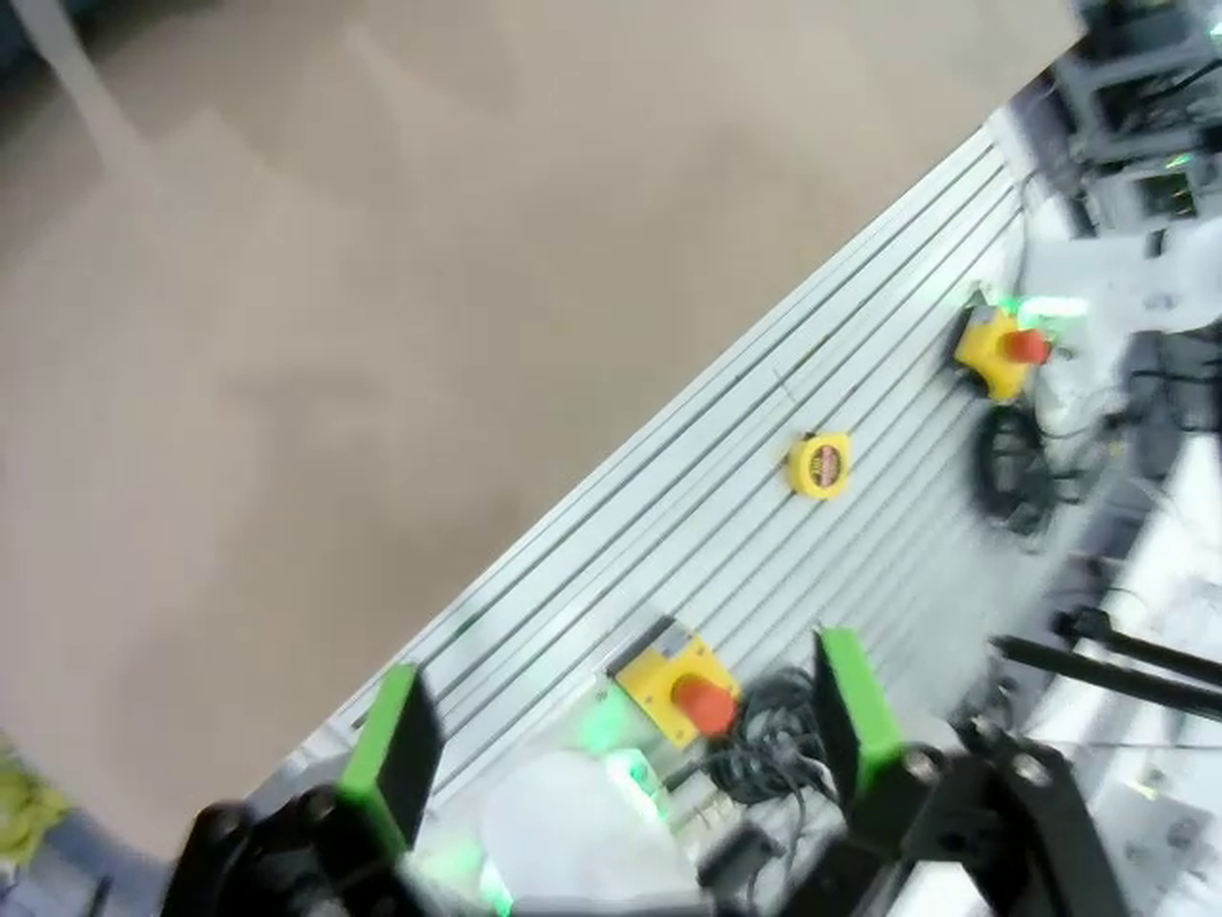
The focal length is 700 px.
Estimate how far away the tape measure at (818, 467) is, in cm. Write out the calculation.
Actual size: about 5.7 cm
Opposite edges: (818, 434), (818, 497)
Size in the image = 497 - 434 = 63 px
Distance = focal length * actual size / size in the image = 700 * 5.7 / 63 = 63.3 cm
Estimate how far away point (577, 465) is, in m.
0.398
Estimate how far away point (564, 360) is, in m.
0.389
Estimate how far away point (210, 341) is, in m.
0.310
